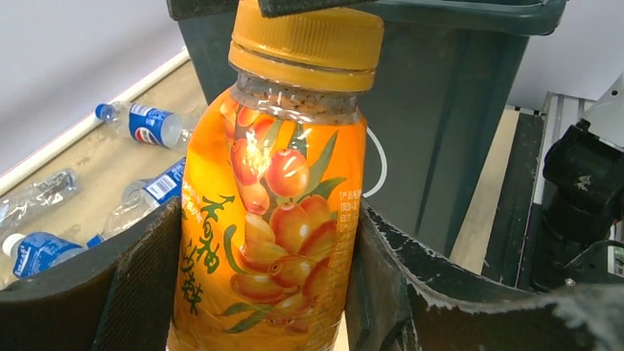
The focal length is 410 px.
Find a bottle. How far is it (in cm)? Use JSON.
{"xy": [276, 149], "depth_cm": 10.0}
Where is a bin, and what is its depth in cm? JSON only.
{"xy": [460, 32], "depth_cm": 24.8}
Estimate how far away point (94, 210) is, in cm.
61.6
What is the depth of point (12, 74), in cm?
65.2
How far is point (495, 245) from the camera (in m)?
0.506
